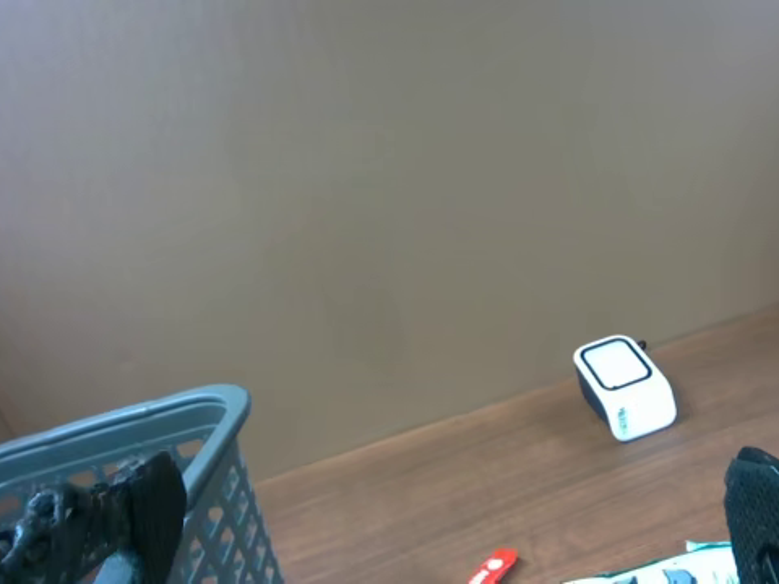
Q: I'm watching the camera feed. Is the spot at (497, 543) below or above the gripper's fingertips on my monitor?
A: In the photo, the spot at (497, 543) is below the gripper's fingertips.
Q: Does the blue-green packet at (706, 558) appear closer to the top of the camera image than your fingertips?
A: No.
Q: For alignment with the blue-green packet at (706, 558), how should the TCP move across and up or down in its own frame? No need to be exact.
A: It's 21 cm right and 32 cm down.
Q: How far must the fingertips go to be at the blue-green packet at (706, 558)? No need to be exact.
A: 44 cm, roughly.
